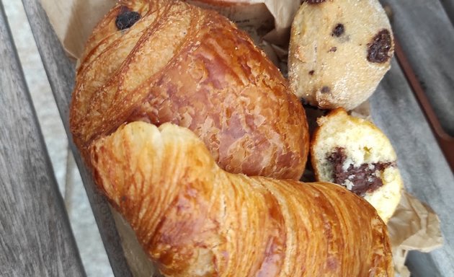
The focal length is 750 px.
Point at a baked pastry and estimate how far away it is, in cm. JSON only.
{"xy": [357, 160], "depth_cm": 33.8}
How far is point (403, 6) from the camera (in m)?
0.401
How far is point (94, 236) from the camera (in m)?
0.349
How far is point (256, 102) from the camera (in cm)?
30.8
